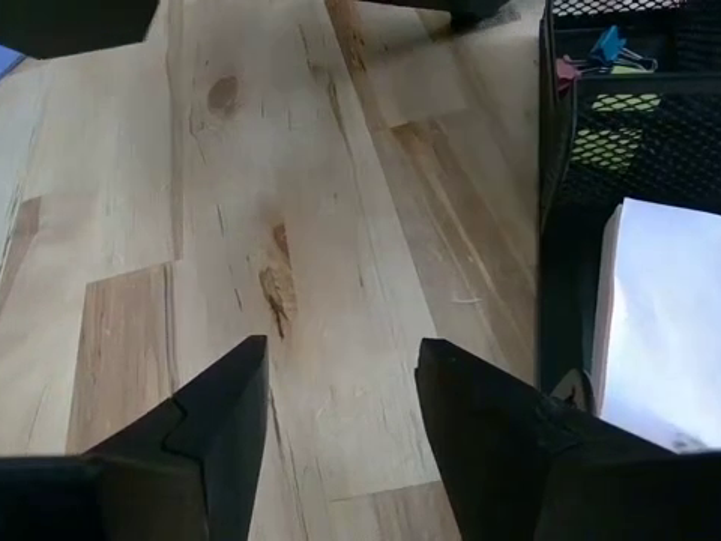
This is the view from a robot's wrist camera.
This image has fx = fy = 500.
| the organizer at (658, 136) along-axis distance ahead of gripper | 1.8in |
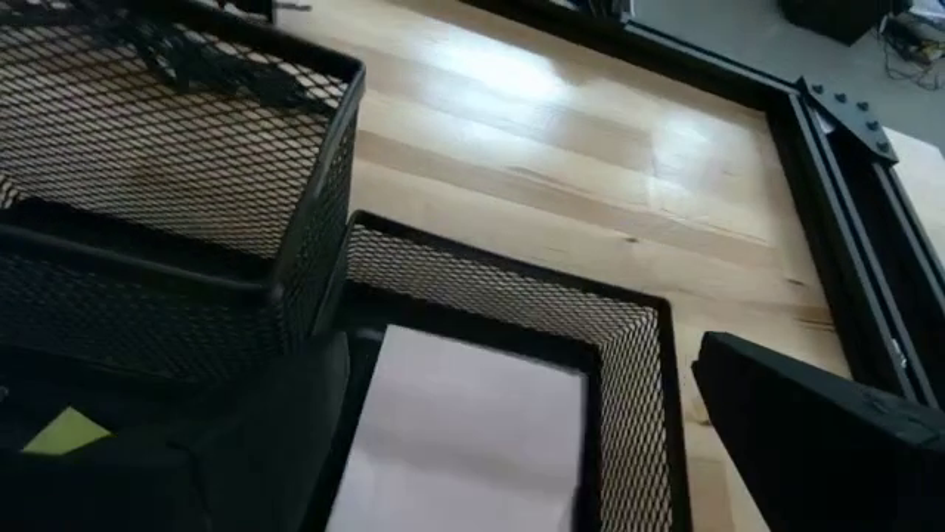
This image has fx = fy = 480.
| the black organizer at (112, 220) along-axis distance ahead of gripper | 2.6in |
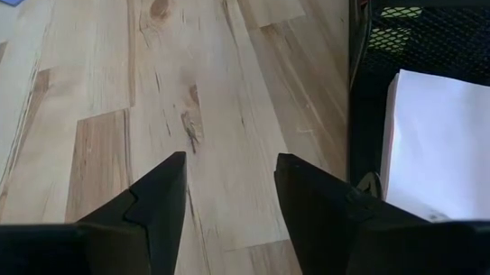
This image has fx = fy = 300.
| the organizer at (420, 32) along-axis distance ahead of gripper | 1.8in |
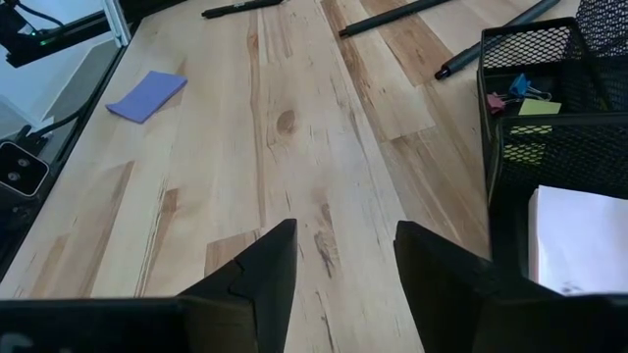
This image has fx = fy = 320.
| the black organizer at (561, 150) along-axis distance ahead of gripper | 1.7in |
